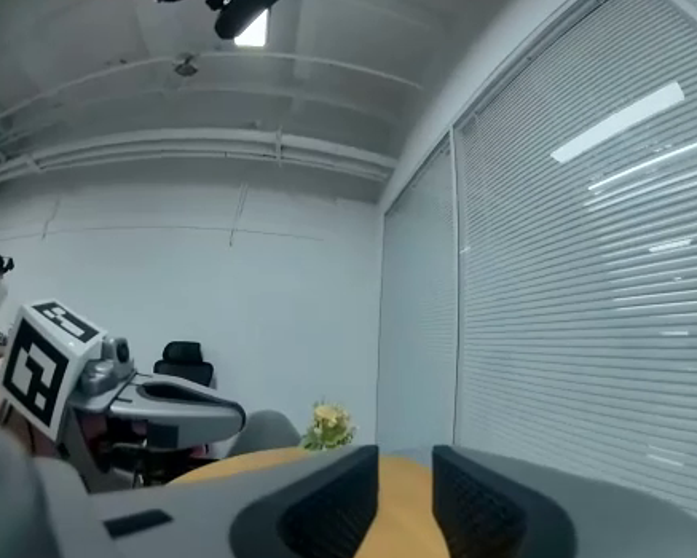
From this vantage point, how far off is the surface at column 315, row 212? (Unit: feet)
~7.8 feet
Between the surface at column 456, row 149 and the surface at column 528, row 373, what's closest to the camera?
the surface at column 528, row 373
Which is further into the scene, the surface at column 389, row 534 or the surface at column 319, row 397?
the surface at column 319, row 397
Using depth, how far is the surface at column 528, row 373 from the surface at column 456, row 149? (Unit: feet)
~3.7 feet
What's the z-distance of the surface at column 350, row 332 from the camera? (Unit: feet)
~6.8 feet
